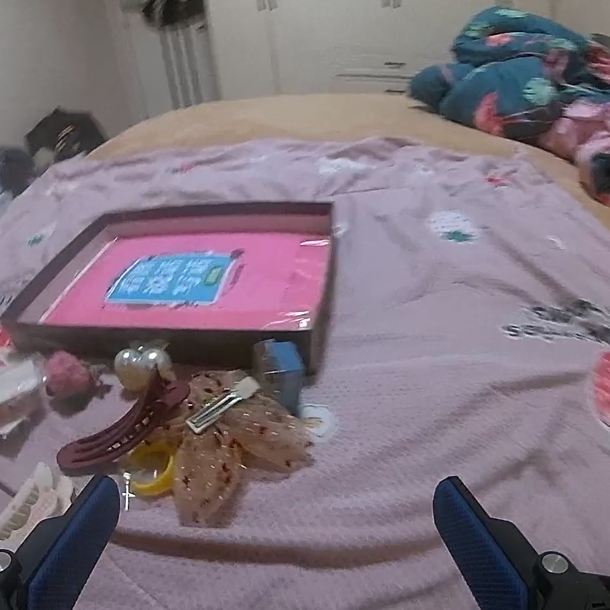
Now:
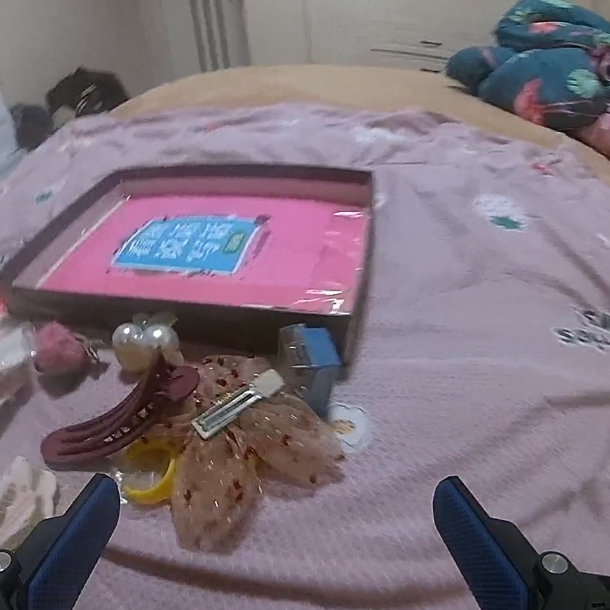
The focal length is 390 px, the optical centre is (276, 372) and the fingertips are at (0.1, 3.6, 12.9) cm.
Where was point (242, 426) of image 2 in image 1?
[227, 423]
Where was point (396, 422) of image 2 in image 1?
[358, 415]
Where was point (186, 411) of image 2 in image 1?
[181, 414]
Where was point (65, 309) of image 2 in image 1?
[66, 341]
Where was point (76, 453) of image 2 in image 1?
[88, 459]
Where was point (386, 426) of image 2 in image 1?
[349, 418]
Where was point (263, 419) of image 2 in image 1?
[243, 415]
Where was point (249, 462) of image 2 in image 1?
[234, 451]
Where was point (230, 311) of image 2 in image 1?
[212, 334]
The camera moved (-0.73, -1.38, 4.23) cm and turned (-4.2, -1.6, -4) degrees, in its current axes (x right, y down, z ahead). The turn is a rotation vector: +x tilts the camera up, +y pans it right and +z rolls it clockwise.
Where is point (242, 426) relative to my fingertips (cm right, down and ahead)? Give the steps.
Same point in image 1: (227, 423)
Lens distortion: small
With the camera's turn undone = (227, 423) rotated by (4.2, 1.6, 4) degrees = (236, 391)
Shift in y = 391 - 426 = -35 px
Pixels from centre = 391 - 372 = 19 px
Depth = (focal length * move down - pixels from centre * move ahead) / shift = (390 * (-1.38) - 19 * 4.23) / (-35) = (-538.2 - 80.37) / (-35) = -618.57 / (-35) = 17.7 cm
Right of the camera = (x - centre x) * depth / focal length = (242 - 276) * 17.7 / 390 = -1.5 cm
Down from the camera = (y - centre y) * depth / focal length = (426 - 372) * 17.7 / 390 = 2.5 cm
Offset = (right, down, depth) - fingertips = (-1.5, 2.5, 17.7) - (0.1, 3.6, 12.9) = (-1.6, -1.1, 4.8) cm
Between the fingers? no
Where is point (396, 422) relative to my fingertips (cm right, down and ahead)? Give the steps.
Same point in image 1: (358, 415)
Lens distortion: small
With the camera's turn undone = (358, 415) rotated by (4.2, 1.6, 4) degrees = (367, 392)
Shift in y = 392 - 422 = -30 px
Pixels from centre = 392 - 372 = 20 px
Depth = (focal length * move down - pixels from centre * move ahead) / shift = (390 * (-1.38) - 20 * 4.23) / (-30) = (-538.2 - 84.6) / (-30) = -622.8 / (-30) = 20.8 cm
Right of the camera: about 6.7 cm
Down from the camera: about 2.8 cm
Offset = (right, down, depth) - fingertips = (6.7, 2.8, 20.8) - (0.1, 3.6, 12.9) = (6.6, -0.8, 7.9) cm
Between the fingers? no
